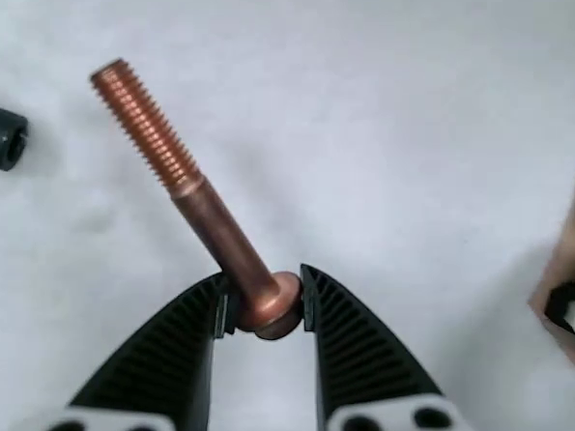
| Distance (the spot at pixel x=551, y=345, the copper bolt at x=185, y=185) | 19.3 centimetres. |
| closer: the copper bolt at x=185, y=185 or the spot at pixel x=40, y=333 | The copper bolt at x=185, y=185. |
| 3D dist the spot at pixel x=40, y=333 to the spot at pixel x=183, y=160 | 11.8 centimetres. |
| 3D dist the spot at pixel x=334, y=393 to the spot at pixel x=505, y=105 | 12.9 centimetres. |
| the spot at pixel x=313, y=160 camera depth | 16.3 centimetres. |
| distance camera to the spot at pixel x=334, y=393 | 8.4 centimetres. |
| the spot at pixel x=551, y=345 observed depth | 20.8 centimetres. |
